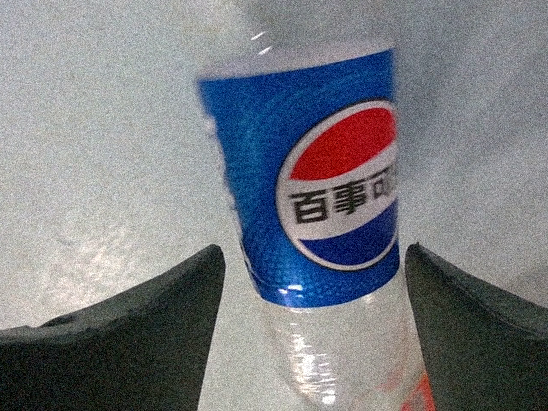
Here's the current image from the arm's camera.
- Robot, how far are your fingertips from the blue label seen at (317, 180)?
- 5.4 centimetres.
